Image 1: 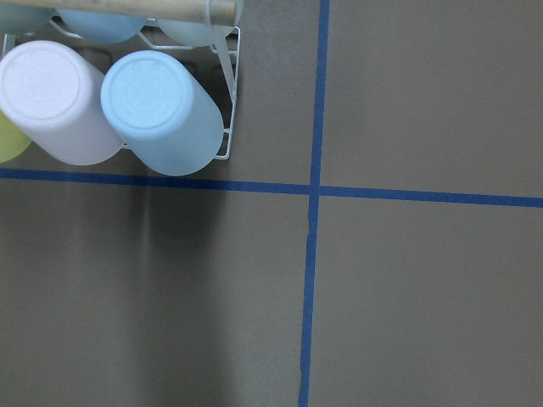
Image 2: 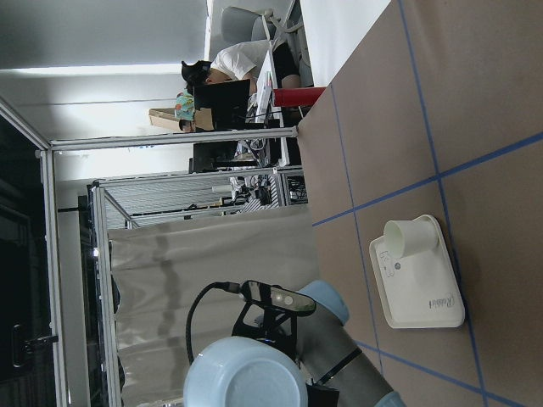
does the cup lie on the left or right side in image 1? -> left
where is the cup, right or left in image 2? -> right
